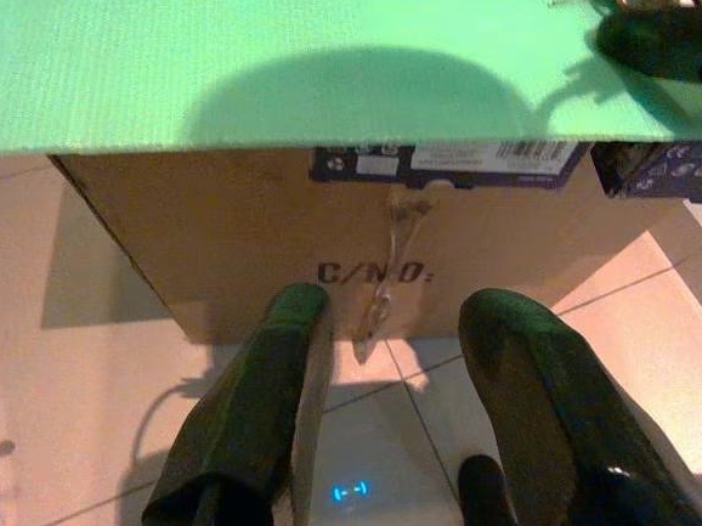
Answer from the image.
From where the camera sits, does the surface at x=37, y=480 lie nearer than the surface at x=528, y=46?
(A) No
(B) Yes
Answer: (A)
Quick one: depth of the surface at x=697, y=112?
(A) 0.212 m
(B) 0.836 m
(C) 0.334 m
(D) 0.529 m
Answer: (A)
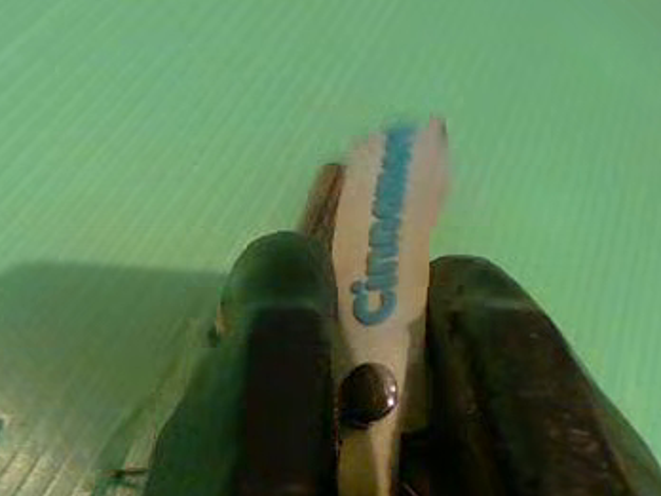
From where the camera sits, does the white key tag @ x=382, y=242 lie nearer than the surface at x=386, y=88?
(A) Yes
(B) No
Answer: (A)
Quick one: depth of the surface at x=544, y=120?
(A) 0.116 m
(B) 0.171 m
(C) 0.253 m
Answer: (B)
